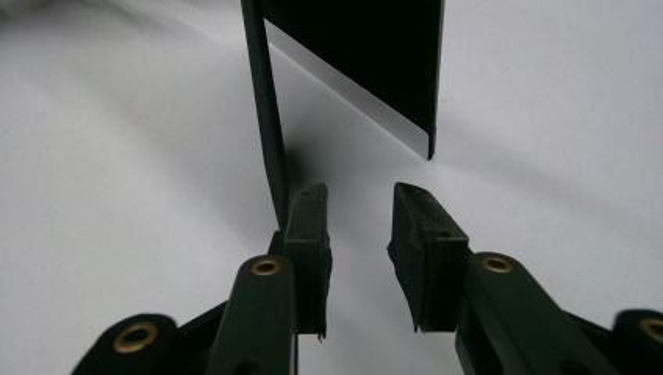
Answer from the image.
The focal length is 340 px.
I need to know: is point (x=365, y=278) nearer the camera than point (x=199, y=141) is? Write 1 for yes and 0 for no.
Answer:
1
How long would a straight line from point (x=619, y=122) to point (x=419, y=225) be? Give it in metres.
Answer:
0.190 m
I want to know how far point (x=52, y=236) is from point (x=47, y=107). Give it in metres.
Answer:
0.102 m
